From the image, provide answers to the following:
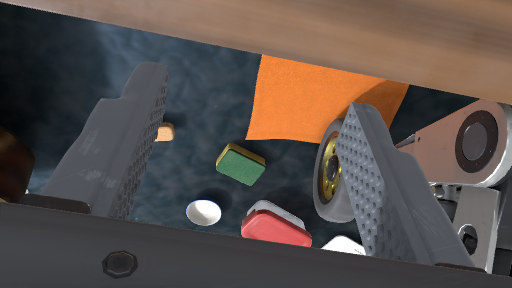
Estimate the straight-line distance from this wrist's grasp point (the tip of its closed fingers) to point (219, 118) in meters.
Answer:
0.740

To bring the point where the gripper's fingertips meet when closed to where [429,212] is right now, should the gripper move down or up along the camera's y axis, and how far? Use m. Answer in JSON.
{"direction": "down", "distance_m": 0.030}

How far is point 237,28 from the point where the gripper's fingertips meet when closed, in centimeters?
17.5

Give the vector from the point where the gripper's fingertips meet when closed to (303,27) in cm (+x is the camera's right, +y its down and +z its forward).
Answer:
(3.5, -7.3, 15.8)

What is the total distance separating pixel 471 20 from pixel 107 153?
30.2 cm

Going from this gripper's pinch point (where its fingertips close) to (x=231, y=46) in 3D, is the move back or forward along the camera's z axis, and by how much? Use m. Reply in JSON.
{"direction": "forward", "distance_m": 0.166}

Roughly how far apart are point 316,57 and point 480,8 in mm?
122

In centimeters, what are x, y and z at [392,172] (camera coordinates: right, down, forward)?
(3.8, 0.8, 11.7)

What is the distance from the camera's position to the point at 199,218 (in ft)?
3.378

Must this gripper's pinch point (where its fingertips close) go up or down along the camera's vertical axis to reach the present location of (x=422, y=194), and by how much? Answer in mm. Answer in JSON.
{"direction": "down", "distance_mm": 27}

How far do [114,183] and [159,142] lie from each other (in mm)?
851

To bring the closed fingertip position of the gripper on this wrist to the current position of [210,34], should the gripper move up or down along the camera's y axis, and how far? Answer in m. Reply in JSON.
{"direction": "up", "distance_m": 0.068}

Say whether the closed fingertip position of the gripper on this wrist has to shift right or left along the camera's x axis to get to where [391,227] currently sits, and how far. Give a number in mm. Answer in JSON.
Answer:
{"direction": "right", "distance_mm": 33}

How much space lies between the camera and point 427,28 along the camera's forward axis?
31.2cm

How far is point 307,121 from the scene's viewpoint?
0.889 m

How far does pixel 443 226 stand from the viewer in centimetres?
10.1

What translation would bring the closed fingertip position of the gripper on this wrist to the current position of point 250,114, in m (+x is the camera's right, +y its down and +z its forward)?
(-0.012, -0.049, 0.731)

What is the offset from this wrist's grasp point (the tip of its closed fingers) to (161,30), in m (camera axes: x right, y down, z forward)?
(-0.070, -0.071, 0.159)

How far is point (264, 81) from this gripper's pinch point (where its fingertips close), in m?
0.692

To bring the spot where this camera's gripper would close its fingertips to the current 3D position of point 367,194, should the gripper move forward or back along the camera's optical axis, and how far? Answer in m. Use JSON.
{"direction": "back", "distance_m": 0.030}
